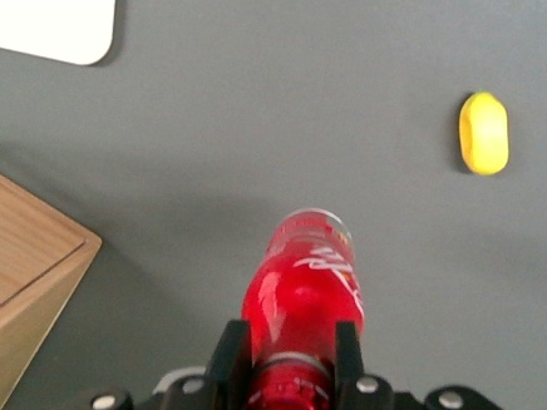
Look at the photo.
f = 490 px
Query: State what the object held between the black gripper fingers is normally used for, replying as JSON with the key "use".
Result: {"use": "holding a drink"}
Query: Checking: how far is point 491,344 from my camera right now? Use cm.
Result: Maybe 59.0 centimetres.
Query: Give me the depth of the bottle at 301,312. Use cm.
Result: It's 16.9 centimetres away.
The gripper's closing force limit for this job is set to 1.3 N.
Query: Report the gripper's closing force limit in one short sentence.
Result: The gripper's closing force limit is 1.3 N.
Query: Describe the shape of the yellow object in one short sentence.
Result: The yellow object is a rounded, elongated oval.
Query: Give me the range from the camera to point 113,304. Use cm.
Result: The depth is 62.5 centimetres.
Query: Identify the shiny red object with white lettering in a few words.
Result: A red drink bottle
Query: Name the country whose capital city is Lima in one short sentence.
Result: Lima is the capital of Peru.
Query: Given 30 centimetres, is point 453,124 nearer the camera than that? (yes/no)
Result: No.
